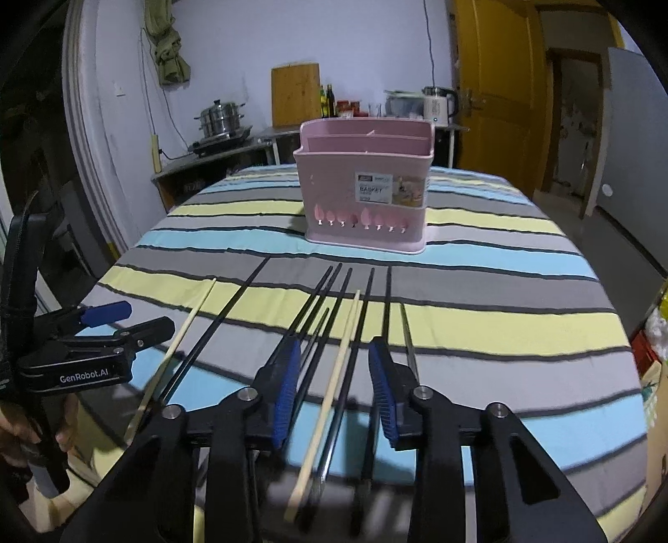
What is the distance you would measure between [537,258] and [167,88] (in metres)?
2.040

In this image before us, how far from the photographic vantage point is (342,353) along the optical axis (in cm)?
18.7

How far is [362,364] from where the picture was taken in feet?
0.586

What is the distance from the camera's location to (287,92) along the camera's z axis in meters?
1.292

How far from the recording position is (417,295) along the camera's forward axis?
224 mm

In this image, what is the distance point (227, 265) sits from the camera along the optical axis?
0.943 ft

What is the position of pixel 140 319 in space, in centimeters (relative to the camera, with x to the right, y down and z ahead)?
(-21.7, 4.4, 22.9)

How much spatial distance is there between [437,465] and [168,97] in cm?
201.6

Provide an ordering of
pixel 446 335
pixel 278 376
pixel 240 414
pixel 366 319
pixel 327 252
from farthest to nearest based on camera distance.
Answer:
pixel 327 252, pixel 366 319, pixel 446 335, pixel 278 376, pixel 240 414

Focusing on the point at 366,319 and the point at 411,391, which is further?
the point at 366,319

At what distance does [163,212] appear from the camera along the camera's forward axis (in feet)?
4.104

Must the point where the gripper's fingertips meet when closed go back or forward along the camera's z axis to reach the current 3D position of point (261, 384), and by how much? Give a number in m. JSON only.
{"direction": "back", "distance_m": 0.045}

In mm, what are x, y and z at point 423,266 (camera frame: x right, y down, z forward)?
(94, -14, 253)

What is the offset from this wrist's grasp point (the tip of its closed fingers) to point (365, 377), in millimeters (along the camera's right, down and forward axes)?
(22, 31, 40)

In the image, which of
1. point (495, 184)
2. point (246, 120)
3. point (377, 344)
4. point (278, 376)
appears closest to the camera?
point (278, 376)

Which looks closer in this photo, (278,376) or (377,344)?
(278,376)

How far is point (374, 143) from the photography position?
25.3 cm

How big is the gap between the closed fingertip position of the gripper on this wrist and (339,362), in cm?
5.8

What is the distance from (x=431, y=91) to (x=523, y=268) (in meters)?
1.342

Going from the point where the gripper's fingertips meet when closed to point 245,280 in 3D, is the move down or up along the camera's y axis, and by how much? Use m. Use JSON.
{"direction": "up", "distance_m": 0.037}

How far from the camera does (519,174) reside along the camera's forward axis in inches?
56.29

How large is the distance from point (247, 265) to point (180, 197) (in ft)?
4.683

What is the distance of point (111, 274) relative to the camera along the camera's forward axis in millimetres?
310

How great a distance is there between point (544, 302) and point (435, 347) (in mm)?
134

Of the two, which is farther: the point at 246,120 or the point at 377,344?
the point at 246,120

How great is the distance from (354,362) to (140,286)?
29.8cm

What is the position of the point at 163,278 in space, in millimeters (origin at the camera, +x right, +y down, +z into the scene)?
(-221, -3, 284)
